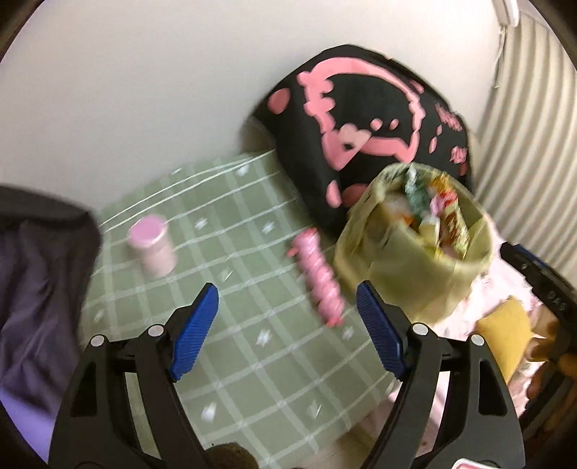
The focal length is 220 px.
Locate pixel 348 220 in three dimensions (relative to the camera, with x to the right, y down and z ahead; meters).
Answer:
(0.097, -0.017, 0.337)

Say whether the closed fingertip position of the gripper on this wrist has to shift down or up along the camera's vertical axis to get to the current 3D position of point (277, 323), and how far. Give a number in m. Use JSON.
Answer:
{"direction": "down", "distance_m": 0.073}

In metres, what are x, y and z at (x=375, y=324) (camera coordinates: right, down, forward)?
(0.039, 0.040, 0.084)

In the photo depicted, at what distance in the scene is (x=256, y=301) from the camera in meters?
0.262

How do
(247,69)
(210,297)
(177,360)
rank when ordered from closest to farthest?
(177,360), (210,297), (247,69)

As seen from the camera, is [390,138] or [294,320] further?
[390,138]

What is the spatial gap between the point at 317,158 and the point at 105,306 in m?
0.361

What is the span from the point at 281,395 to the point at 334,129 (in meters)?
0.395

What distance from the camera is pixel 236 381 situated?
0.186 m

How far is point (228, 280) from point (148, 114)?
10.52 inches

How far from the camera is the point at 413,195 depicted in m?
0.299

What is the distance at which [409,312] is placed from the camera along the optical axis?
0.839 ft

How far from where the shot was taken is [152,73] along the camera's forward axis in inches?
8.12

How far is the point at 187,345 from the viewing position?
0.070m

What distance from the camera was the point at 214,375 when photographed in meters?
0.186

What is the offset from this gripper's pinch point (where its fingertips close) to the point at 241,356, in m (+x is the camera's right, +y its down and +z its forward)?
(-0.047, 0.100, 0.077)

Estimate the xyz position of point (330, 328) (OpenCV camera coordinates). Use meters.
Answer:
(0.055, 0.119, 0.250)

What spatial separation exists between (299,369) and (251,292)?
11.3 cm

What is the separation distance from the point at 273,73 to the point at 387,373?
1.552 feet

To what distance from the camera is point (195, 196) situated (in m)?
0.324

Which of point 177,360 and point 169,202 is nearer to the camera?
point 177,360

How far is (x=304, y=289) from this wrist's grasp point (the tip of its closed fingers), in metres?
0.165

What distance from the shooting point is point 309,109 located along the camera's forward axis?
1.015 feet

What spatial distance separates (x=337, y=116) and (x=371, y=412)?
441 mm

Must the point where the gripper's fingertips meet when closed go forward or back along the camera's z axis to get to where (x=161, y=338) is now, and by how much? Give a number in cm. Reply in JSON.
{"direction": "back", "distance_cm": 6.6}

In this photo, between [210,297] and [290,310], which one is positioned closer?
[210,297]

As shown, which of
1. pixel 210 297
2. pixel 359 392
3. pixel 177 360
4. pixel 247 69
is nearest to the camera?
pixel 177 360
